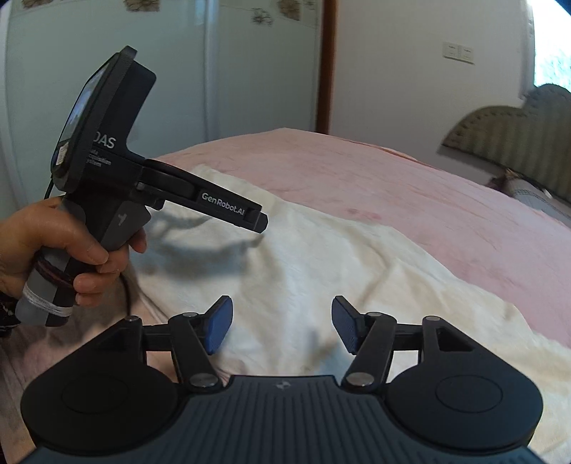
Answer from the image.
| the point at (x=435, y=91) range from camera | 1159 mm. |
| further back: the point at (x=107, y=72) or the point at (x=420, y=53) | The point at (x=420, y=53). |
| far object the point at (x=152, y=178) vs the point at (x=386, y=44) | The point at (x=386, y=44). |
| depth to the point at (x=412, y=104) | 1283 mm. |
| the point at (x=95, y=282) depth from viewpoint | 168 mm. |
